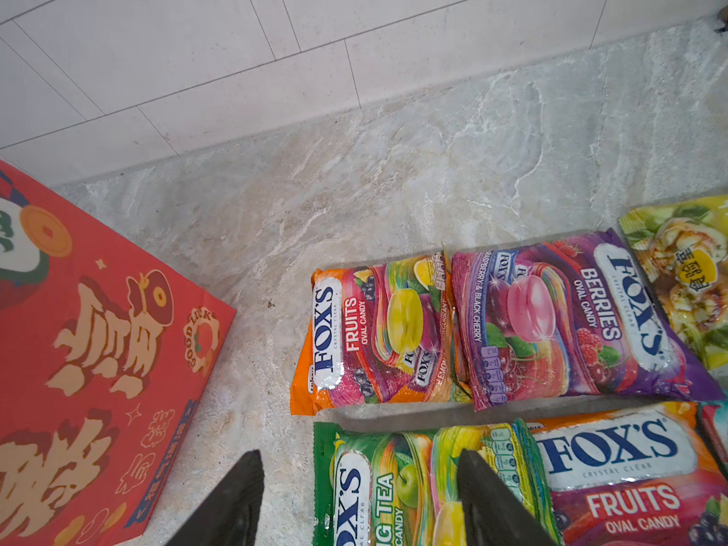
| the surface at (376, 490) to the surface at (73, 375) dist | 204 millimetres |
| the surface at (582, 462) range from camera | 190 millimetres |
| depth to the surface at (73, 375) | 187 millimetres |
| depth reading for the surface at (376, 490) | 183 millimetres |
